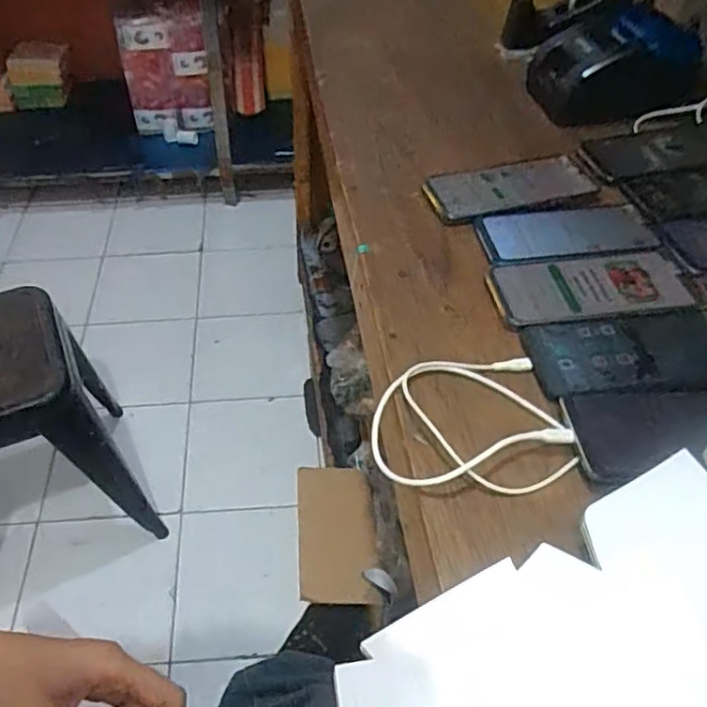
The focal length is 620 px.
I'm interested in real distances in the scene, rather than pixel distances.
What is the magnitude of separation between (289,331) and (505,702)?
1275mm

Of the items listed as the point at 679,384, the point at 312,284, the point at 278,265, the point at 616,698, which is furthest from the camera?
the point at 278,265

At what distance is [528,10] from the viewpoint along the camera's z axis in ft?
2.88

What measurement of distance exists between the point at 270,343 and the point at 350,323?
0.847ft

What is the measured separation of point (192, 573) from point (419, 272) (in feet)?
2.69

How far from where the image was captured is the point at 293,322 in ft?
5.21

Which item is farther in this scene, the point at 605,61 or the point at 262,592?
the point at 262,592

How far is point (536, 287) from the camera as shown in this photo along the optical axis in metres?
0.57

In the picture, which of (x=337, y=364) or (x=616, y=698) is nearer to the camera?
(x=616, y=698)

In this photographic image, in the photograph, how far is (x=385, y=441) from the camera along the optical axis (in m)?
0.46

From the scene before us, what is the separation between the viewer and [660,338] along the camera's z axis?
51.6 cm

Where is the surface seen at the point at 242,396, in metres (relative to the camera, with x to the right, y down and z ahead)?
(-0.263, 0.101, 1.438)

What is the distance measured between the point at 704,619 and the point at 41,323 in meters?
0.95

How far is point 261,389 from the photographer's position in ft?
4.77

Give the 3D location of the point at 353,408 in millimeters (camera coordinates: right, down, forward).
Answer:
(-3, 108, 1216)

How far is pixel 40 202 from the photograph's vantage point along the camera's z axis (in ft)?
5.75

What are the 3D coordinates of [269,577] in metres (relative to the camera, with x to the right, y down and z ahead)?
(-0.159, 0.423, 1.146)

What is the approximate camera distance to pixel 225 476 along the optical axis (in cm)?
129.4

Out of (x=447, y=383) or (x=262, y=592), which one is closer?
(x=447, y=383)

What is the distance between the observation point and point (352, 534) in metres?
0.84

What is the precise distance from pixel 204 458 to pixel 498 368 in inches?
37.47

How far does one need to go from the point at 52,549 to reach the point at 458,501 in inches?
38.27

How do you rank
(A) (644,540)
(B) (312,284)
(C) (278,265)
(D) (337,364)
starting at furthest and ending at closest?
(C) (278,265) → (B) (312,284) → (D) (337,364) → (A) (644,540)
